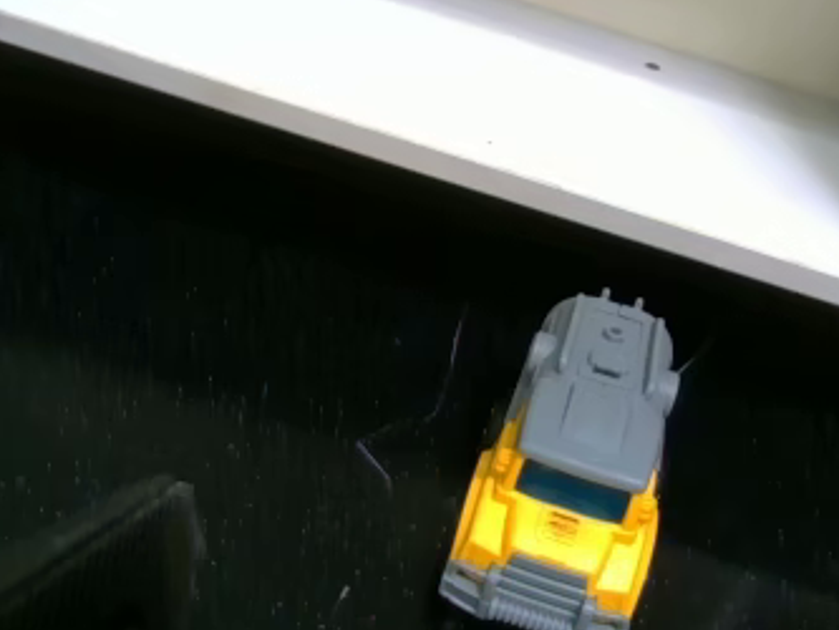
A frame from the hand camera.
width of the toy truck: 50 mm.
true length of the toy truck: 108 mm.
